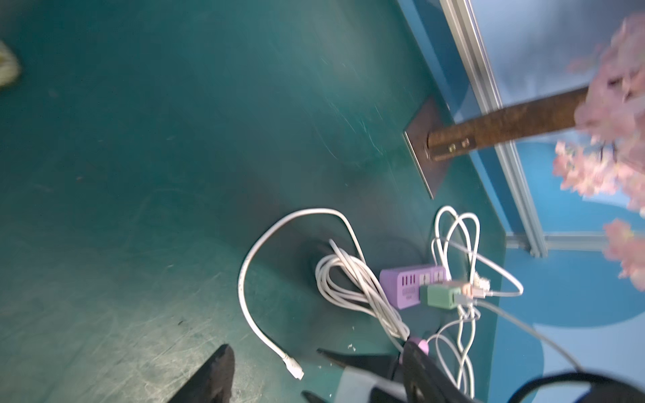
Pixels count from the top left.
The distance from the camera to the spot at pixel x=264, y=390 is twenty-two centimetres.
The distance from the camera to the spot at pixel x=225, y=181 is twenty centimetres.
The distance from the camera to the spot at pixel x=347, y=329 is twenty-nine centimetres.
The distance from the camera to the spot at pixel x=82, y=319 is fifteen centimetres.
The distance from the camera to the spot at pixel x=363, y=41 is thirty-two centimetres.
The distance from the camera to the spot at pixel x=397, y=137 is thirty-seven centimetres.
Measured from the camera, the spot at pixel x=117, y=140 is sixteen centimetres away.
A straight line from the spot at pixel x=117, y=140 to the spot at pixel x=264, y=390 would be twenty-four centimetres long.
